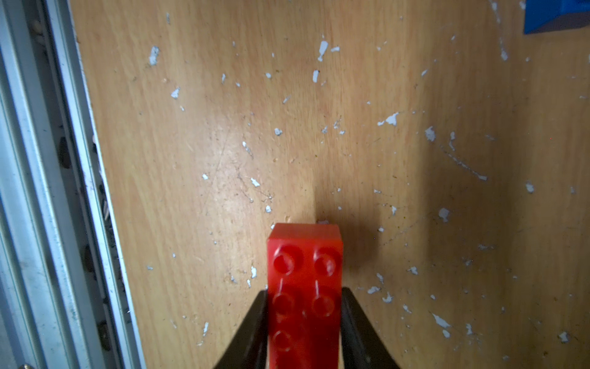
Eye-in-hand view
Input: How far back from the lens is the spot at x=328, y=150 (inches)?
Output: Approximately 5.3 inches.
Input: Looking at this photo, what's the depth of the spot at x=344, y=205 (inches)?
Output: The camera is 5.5 inches from the spot at x=344, y=205.
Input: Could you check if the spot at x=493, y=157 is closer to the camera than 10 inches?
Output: yes
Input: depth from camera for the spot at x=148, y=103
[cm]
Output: The camera is 13.9 centimeters from the spot at x=148, y=103.
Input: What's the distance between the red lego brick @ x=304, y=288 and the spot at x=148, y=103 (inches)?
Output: Around 5.8 inches.
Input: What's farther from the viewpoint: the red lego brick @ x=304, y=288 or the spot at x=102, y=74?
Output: The spot at x=102, y=74 is further away.
